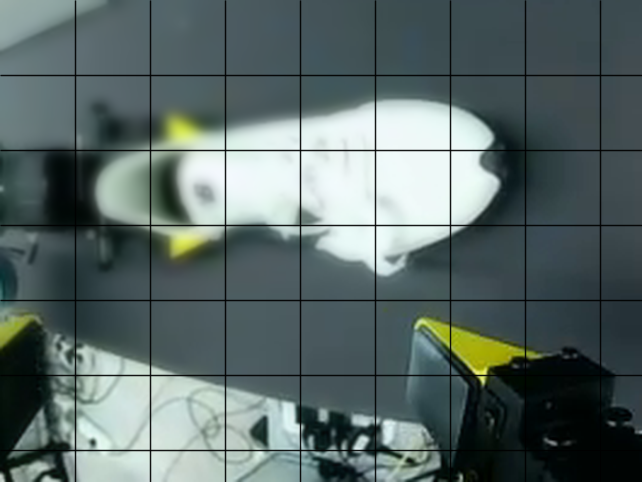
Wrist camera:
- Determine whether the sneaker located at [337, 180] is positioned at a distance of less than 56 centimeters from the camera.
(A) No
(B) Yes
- B
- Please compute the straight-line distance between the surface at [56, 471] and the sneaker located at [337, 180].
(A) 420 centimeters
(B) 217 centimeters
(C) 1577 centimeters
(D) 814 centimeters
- B
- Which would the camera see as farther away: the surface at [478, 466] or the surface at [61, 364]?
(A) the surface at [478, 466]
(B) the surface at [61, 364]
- B
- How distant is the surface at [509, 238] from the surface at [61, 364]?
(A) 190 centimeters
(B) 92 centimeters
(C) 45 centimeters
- A
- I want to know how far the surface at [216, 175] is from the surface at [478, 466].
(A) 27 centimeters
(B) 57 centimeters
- A
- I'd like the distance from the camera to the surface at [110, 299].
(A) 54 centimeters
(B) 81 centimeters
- A
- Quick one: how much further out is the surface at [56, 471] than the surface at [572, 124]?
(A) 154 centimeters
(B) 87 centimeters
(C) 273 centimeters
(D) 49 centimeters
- A
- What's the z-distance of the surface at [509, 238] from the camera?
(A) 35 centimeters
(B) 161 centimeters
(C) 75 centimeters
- A
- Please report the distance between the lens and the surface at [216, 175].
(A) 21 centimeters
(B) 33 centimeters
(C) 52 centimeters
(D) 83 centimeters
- B
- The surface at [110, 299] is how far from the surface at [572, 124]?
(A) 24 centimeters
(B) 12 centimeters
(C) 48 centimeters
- C
